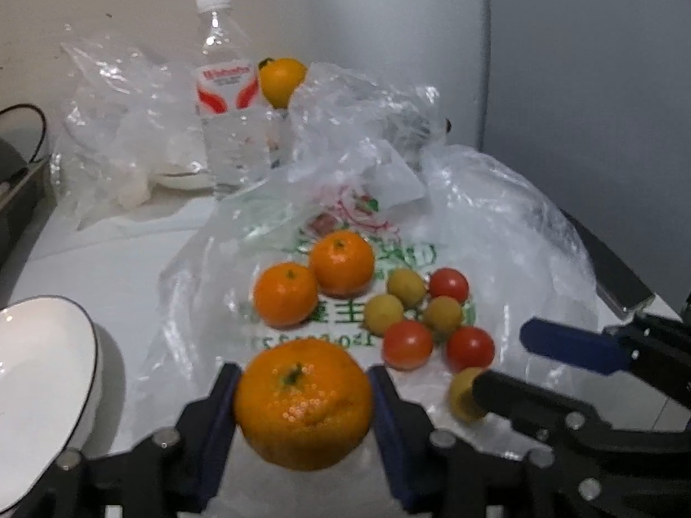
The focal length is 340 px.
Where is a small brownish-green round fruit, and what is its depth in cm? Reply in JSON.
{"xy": [383, 310], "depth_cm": 19.5}
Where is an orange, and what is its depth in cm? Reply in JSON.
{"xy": [303, 400], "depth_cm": 9.0}
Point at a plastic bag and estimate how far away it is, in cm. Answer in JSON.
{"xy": [130, 134], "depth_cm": 26.7}
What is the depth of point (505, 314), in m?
0.201
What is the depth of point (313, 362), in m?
0.097
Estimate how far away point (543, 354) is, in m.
0.130
